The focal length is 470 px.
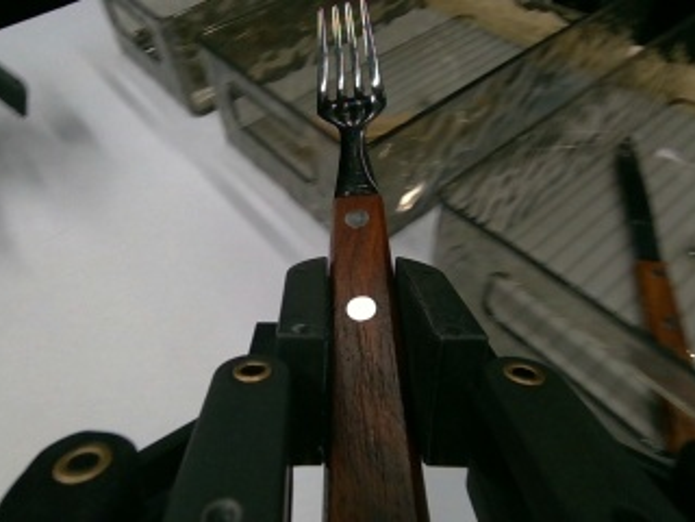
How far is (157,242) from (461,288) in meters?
0.180

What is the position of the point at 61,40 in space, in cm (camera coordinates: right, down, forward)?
(-28.3, -21.9, 44.5)

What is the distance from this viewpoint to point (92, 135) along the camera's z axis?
348mm

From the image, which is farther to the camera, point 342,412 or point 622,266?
point 622,266

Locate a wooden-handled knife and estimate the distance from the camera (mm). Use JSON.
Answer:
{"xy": [650, 294], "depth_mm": 235}

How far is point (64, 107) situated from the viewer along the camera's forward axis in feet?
1.227

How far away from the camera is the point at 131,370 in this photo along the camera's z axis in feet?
0.750

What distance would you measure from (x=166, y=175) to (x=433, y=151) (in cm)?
18.2

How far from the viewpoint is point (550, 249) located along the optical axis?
0.875ft

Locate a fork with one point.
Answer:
(352, 205)

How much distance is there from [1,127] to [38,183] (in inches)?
3.69

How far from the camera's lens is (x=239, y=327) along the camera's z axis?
242 mm

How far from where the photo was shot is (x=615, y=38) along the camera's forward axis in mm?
312

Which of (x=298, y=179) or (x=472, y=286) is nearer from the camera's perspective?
(x=472, y=286)

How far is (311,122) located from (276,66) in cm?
13.9

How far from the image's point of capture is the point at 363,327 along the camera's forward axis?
0.256ft

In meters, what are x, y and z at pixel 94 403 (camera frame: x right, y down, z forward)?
(-0.122, 0.069, 0.219)

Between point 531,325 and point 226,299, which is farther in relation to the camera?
point 226,299

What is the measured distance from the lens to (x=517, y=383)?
0.065 metres
